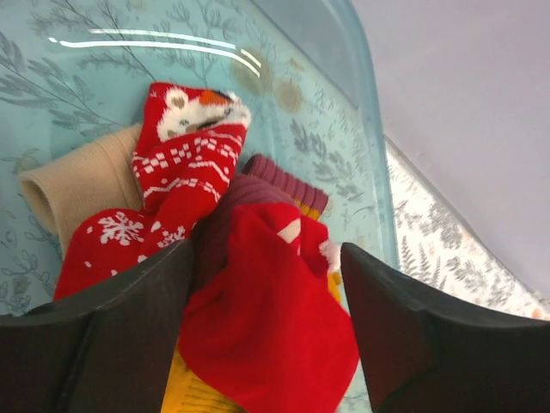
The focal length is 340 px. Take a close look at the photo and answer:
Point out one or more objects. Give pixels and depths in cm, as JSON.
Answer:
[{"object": "red sock", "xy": [266, 327], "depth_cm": 15.3}]

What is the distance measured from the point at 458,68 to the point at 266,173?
18.2cm

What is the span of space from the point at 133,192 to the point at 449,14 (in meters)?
0.25

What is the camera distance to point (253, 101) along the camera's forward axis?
0.918ft

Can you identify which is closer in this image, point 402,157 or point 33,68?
point 33,68

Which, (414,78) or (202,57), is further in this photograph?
(414,78)

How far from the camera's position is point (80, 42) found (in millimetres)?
213

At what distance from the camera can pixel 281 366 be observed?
15.7 centimetres

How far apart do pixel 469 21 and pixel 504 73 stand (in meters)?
0.05

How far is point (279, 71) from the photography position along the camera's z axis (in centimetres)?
29.4

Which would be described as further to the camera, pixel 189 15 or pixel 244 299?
pixel 189 15

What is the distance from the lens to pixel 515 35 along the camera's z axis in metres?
0.23

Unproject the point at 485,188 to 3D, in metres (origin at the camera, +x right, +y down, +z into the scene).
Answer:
(0.254, -0.024, 0.390)

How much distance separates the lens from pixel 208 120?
0.22 metres

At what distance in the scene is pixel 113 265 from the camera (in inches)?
6.09

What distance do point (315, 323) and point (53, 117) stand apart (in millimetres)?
196

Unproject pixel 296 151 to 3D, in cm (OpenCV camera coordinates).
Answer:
(2.6, -5.2, 30.2)

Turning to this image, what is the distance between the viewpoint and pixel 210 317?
0.15 m
